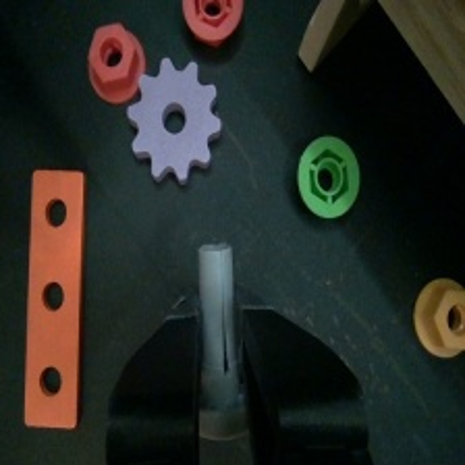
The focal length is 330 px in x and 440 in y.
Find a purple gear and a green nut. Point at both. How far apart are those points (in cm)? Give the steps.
Purple gear: pixel (179, 121), depth ~ 20.5 cm
Green nut: pixel (329, 175), depth ~ 19.4 cm
Offset across the image ~ 9.4 cm
Depth offset = 20.5 - 19.4 = 1.1 cm
Straight-line distance = sqrt(offset across the image**2 + depth offset**2) = sqrt(9.4**2 + 1.1**2) = 9.5 cm
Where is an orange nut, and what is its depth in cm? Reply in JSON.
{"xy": [443, 312], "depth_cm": 18.1}
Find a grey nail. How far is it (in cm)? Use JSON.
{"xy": [214, 312], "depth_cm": 11.9}
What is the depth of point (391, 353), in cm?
19.0
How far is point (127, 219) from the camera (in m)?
0.20
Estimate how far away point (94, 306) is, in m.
0.20
